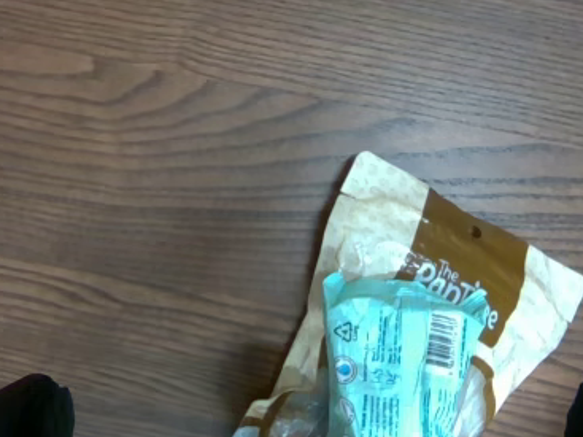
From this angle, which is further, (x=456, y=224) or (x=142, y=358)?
(x=142, y=358)

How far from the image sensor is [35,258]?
11.93 inches

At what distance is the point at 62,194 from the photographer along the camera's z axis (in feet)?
0.992

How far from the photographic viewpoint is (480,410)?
27.7 cm

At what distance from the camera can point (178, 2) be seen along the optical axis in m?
0.300

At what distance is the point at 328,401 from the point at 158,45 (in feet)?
0.717

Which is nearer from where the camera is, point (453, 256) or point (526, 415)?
point (453, 256)

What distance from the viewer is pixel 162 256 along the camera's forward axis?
300 millimetres

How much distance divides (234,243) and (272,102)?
8.4 cm

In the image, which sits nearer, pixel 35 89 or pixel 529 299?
pixel 529 299

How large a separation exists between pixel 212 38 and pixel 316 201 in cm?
11.1

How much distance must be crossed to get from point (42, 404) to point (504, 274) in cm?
23.9

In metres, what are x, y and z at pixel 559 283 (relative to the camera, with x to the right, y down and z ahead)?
(0.154, 0.037, 0.288)

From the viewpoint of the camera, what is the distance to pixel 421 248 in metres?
0.259

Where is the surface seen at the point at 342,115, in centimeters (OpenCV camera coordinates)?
(2.9, -5.9, 29.6)

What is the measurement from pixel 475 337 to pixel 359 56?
16.7 centimetres

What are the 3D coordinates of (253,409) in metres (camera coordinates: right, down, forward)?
(-0.021, 0.105, 0.284)

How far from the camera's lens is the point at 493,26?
0.294 m

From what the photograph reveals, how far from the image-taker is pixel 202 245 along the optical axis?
299 mm

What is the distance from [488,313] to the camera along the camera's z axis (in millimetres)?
263

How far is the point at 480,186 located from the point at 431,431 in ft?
0.454
